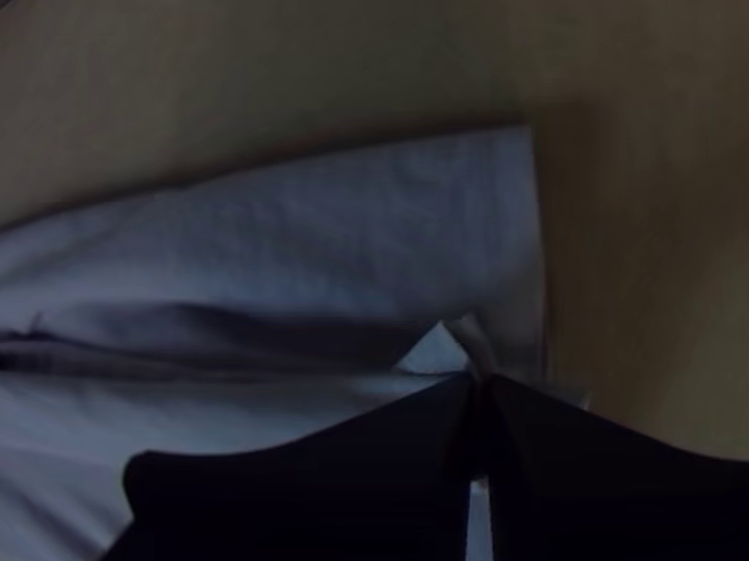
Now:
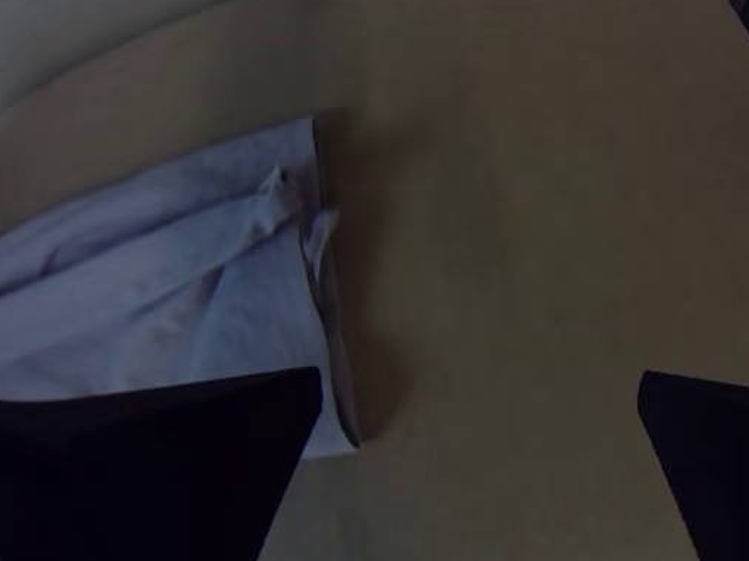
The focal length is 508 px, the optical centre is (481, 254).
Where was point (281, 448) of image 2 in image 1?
on the gripper
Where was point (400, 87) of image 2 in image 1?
[682, 82]
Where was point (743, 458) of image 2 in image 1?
on the gripper
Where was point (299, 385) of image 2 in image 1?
on the gripper
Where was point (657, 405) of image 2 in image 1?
on the gripper
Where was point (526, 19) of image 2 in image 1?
out of view
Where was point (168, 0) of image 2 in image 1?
out of view
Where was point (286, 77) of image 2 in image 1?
[446, 9]
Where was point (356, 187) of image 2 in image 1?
[604, 288]
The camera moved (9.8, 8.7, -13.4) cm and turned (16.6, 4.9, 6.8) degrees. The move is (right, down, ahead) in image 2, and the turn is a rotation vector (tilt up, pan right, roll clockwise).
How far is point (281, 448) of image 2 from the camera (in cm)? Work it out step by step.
In image 1: it moves with the camera, so can't triangulate
Depth by eye ≈ 8.6 cm
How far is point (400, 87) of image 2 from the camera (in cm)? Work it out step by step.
In image 1: (682, 82)
Lens distortion: too large to triangulate
Depth by eye ≈ 30.0 cm
